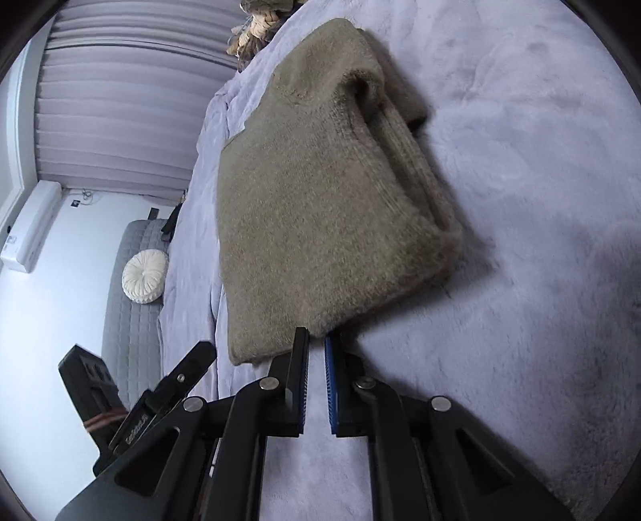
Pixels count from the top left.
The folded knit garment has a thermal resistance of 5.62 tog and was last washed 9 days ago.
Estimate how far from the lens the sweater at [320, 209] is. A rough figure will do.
Depth: 10 centimetres.
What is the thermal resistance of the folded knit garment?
5.62 tog
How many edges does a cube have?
A cube has 12 edges.
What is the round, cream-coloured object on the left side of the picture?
A pleated round cushion
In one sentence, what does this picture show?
A folded olive-brown knitted garment lies on a soft pale lavender bed cover, with black gripper fingers reaching toward it.
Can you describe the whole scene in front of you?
The view is tilted sideways and shows a bedroom, with a folded brownish knit garment on a fluffy lavender-grey bed cover. Black gripper fingers are at the bottom, close to the garment's edge. In the background there are a grey padded headboard, a round cream cushion, a white wall and grey curtains.
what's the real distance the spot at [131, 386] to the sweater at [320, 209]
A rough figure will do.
Roughly 153 centimetres in a straight line.
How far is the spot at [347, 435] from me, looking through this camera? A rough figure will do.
It's 7 centimetres away.
